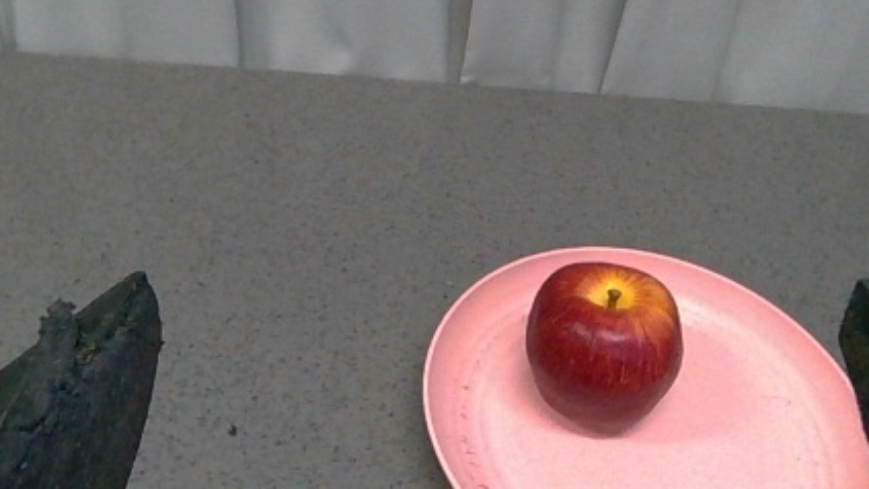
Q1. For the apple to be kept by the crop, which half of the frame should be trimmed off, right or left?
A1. left

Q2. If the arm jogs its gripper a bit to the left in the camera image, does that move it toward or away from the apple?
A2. away from

